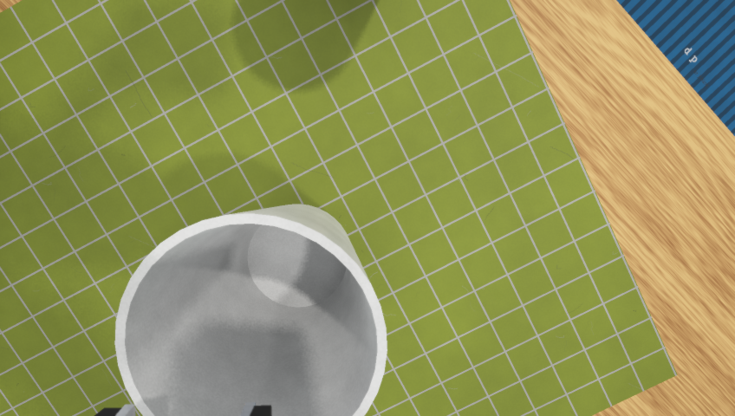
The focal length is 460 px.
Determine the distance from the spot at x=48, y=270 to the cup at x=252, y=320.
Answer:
12.1 cm
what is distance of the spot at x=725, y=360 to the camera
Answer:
26.2 cm
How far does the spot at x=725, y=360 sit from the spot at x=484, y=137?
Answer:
19.0 cm
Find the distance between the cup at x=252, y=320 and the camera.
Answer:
22.2 cm
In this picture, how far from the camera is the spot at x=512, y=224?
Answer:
24.8 cm
